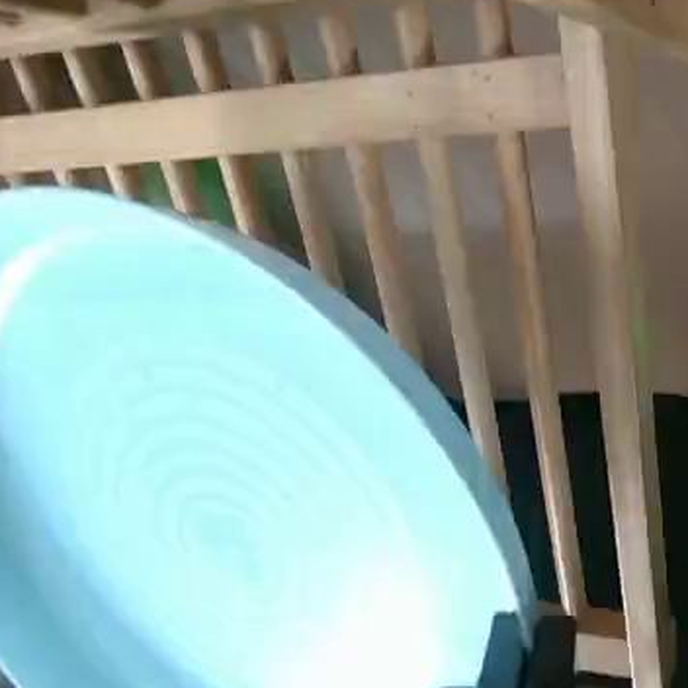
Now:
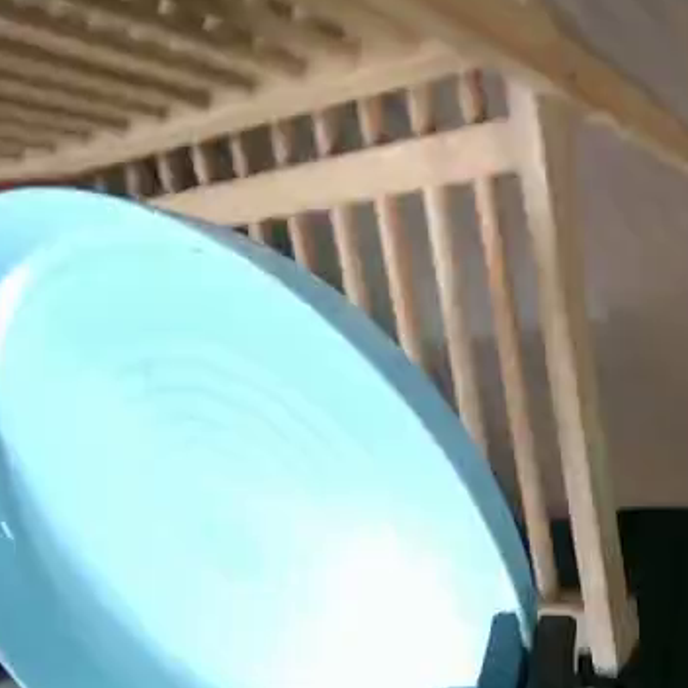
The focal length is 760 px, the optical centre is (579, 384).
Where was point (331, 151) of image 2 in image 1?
[285, 75]
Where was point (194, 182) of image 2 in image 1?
[83, 100]
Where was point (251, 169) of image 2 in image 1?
[167, 91]
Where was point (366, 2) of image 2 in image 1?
out of view
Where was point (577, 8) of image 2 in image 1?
out of view
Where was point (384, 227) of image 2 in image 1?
[369, 188]
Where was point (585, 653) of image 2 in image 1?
[629, 681]
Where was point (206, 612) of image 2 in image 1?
out of view
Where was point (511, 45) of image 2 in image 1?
out of view
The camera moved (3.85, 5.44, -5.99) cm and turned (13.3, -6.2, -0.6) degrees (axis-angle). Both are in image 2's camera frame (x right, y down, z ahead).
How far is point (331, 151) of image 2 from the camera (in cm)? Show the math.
Match in image 1: (285, 75)
Lens distortion: small
Corrected for the turn = (285, 75) rotated by (-13.3, 6.2, 0.6) degrees = (393, 270)
Shift in y = 270 - 151 = 119 px
Pixels from centre = 270 - 384 = -114 px
Depth = (focal length * move down - pixels from centre * move ahead) / shift = (760 * 5.44 - (-114) * (-5.99)) / 119 = (4134.4 - 682.86) / 119 = 3451.54 / 119 = 29.0 cm
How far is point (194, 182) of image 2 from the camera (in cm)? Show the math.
Match in image 1: (83, 100)
Lens distortion: small
Corrected for the turn = (83, 100) rotated by (-13.3, 6.2, 0.6) degrees = (218, 295)
Shift in y = 295 - 182 = 113 px
Pixels from centre = 295 - 384 = -89 px
Depth = (focal length * move down - pixels from centre * move ahead) / shift = (760 * 5.44 - (-89) * (-5.99)) / 113 = (4134.4 - 533.11) / 113 = 3601.29 / 113 = 31.9 cm
